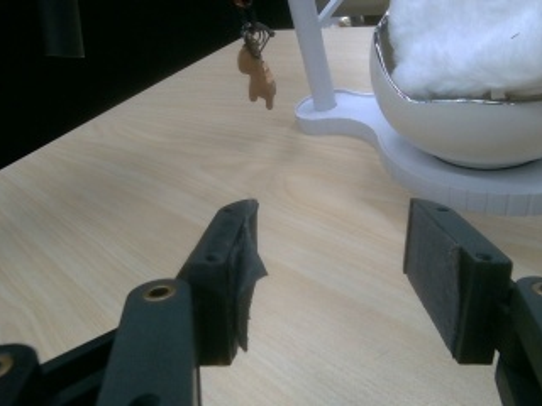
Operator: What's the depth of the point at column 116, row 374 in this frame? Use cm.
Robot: 5.1 centimetres
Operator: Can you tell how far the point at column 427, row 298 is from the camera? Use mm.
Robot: 90 millimetres
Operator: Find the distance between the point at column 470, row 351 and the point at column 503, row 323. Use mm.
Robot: 11 millimetres
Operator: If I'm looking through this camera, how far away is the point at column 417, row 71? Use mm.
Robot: 179 millimetres
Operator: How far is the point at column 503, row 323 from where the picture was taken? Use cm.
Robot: 6.7 centimetres
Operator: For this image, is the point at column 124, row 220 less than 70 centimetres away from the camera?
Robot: yes
